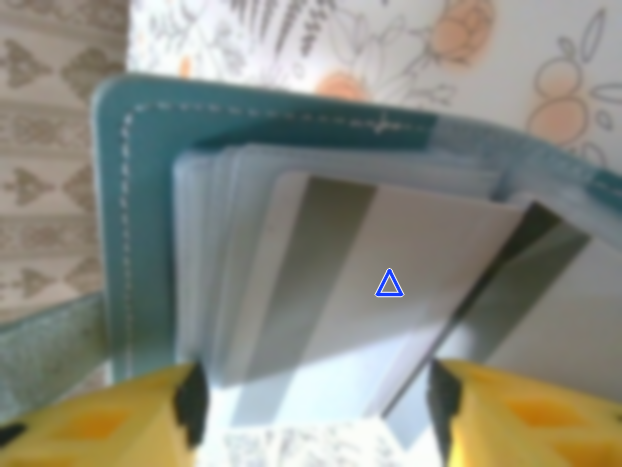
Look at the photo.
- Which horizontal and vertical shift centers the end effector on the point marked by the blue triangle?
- 1.5 centimeters to the right and 2.6 centimeters up to line up with the point marked by the blue triangle.
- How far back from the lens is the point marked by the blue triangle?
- Roughly 8.4 centimeters from the viewpoint.
